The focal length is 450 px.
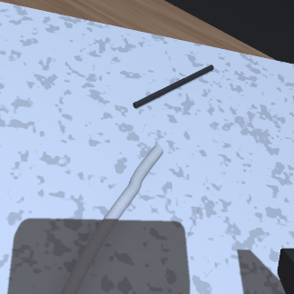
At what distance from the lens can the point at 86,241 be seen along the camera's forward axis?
0.16 meters

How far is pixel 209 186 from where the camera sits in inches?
7.85

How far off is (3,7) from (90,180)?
10.7 cm

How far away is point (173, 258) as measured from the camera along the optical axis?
0.564 ft

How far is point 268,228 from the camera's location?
0.20 m

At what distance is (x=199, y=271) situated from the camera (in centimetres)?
17.2

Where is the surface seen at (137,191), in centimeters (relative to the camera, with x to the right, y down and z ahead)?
(-0.4, 1.8, 18.1)

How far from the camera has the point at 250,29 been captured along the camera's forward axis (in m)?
1.72

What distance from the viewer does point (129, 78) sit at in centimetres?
22.5

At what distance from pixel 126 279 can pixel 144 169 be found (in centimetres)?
4.7

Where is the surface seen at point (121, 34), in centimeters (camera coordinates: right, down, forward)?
(-1.4, -5.9, 24.4)

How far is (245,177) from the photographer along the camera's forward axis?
21.0 centimetres

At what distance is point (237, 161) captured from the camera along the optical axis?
0.702 feet

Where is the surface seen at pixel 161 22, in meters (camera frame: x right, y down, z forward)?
(0.008, -0.070, 0.263)
